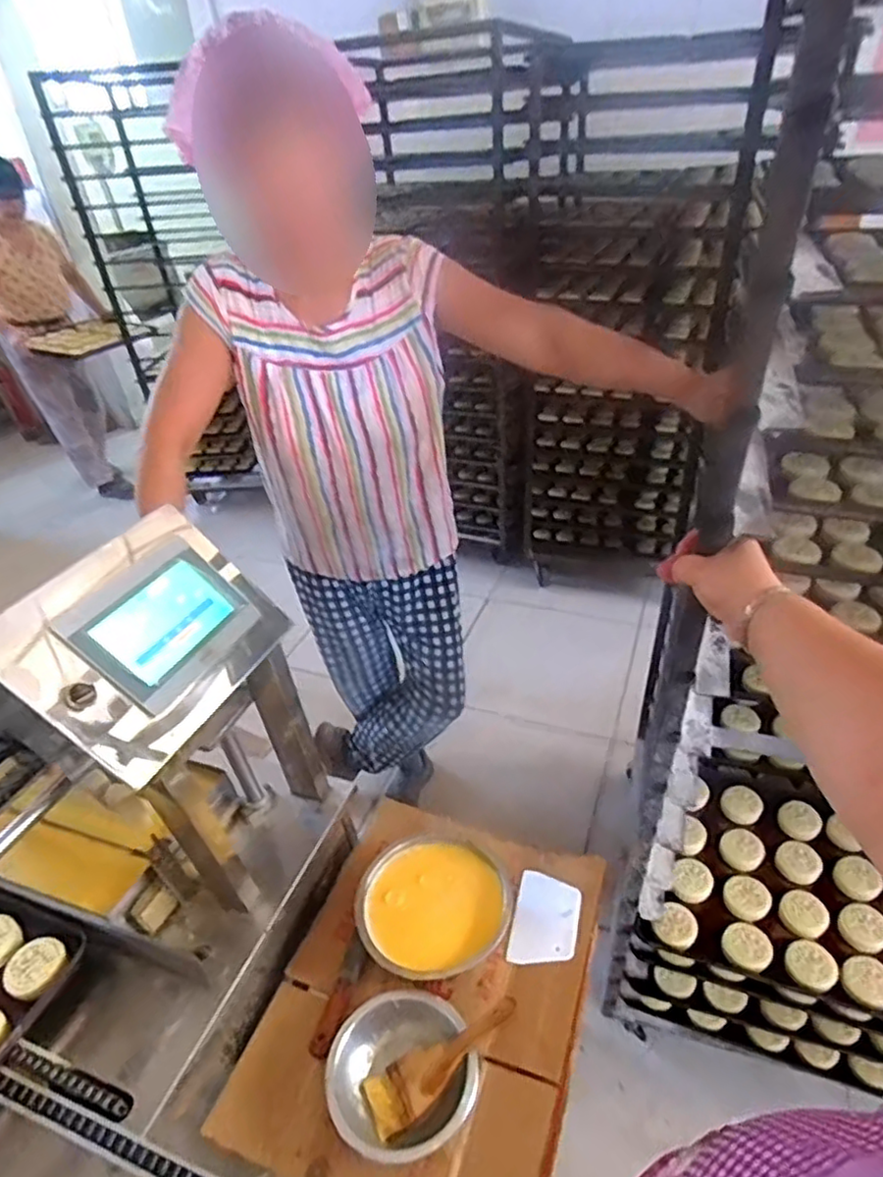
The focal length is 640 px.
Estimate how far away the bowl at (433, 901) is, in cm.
97.5
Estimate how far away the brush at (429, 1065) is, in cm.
82.2
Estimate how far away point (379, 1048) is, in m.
0.791
